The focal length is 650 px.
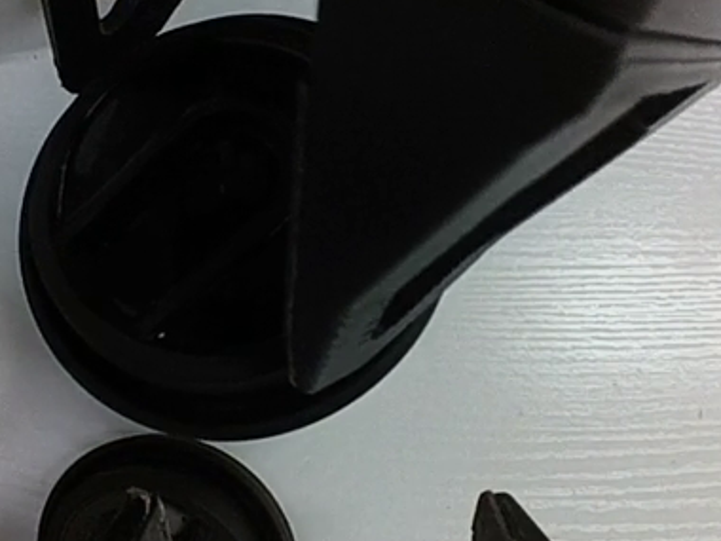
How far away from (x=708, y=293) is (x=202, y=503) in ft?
0.589

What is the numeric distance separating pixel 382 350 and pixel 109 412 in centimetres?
13.2

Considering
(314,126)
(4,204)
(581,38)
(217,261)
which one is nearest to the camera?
(581,38)

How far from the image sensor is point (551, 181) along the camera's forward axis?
0.086 metres

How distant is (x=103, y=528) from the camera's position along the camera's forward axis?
18.2 cm

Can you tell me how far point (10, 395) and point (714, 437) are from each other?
247 millimetres

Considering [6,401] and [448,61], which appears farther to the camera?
[6,401]

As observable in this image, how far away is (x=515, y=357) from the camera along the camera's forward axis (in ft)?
0.671

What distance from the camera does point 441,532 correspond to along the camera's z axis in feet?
0.639

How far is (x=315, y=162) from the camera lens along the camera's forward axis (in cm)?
6.1

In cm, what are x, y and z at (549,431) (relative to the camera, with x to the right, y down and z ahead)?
(6.1, 5.3, 19.9)

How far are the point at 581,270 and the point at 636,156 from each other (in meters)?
0.048

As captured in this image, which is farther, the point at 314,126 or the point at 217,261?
the point at 217,261

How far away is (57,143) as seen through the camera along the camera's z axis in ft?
0.371

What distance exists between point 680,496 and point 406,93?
199 mm

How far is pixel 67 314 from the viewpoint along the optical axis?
10.3 cm

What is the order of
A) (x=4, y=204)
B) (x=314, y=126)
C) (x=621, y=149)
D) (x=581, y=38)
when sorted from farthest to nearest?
(x=4, y=204) → (x=621, y=149) → (x=314, y=126) → (x=581, y=38)

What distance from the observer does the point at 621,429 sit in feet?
0.649

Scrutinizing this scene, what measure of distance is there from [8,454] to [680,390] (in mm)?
235

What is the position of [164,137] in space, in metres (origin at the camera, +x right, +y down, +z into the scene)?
(-0.036, -0.024, 0.112)

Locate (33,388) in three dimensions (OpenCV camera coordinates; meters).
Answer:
(-0.116, 0.045, 0.210)

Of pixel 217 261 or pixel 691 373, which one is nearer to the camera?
pixel 217 261

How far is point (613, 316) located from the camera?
205mm
